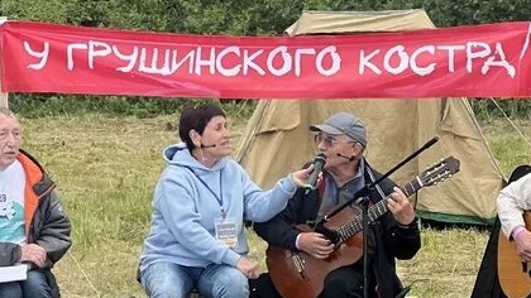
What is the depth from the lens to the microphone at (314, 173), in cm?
732.6
